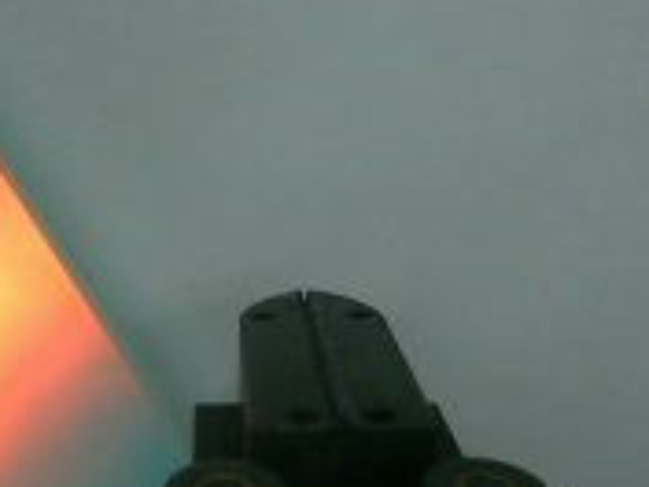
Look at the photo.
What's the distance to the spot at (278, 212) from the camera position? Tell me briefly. Close to 0.118m.
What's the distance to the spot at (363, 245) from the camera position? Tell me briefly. Close to 0.119m.
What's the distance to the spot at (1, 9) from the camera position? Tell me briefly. Close to 0.120m.
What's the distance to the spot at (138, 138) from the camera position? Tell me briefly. Close to 0.118m.
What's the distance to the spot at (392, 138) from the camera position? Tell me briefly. Close to 0.124m.
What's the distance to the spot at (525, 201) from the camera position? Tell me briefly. Close to 0.125m.
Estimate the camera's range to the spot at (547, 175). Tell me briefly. Estimated at 0.127m.
